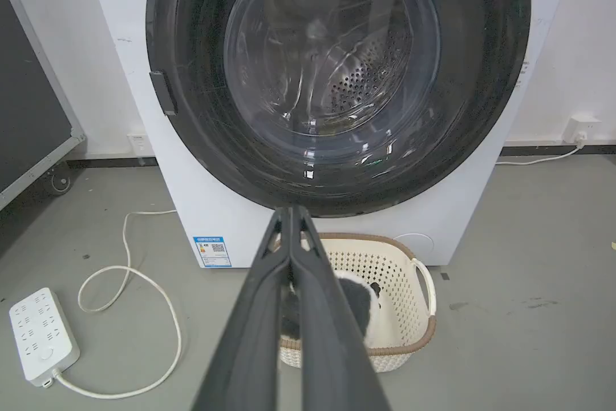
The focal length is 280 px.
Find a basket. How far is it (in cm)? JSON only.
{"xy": [372, 256], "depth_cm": 60.7}
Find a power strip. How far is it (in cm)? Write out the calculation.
Location: (48, 349)
Edges: (18, 349), (69, 327)
Apparent span = √((69 − 18)² + (349 − 327)²) = 56 px
Actual span ≈ 11.1 cm
Distance = focal length × actual span / apparent span = 280 × 11.1 / 56 = 55.5 cm
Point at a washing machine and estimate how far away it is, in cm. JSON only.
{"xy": [327, 104], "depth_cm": 48.1}
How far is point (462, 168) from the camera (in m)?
0.496
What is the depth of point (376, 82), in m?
0.450
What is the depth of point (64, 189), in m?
1.073
